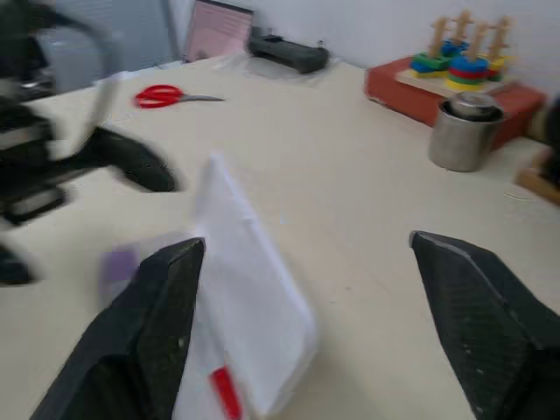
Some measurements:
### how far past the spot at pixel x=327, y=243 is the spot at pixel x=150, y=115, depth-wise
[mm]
242

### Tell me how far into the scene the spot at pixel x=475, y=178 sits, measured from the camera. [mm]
424

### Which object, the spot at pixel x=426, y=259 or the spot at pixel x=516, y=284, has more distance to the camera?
spot at pixel x=426, y=259

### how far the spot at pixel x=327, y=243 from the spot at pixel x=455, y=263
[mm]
264

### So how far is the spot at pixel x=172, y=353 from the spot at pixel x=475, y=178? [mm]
448

